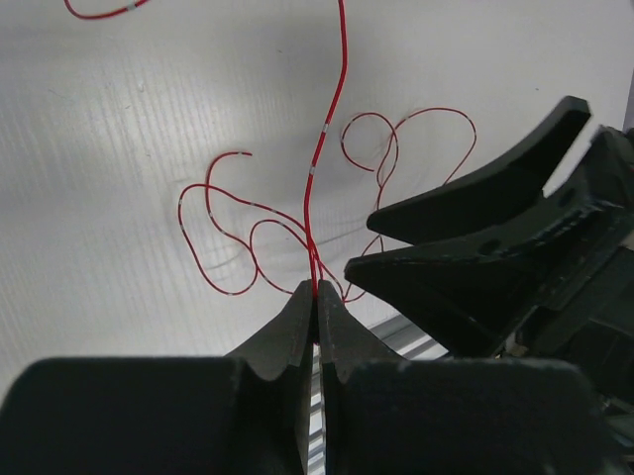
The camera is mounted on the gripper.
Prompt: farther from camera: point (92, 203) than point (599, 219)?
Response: Yes

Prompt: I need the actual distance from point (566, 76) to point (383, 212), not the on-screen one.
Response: 278 millimeters

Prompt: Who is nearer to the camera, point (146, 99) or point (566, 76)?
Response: Point (146, 99)

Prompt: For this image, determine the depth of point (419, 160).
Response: 306 millimeters

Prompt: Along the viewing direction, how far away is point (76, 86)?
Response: 193 millimeters

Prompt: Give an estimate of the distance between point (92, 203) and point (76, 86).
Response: 58 millimeters

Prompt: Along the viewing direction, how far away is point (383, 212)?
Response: 237 millimeters

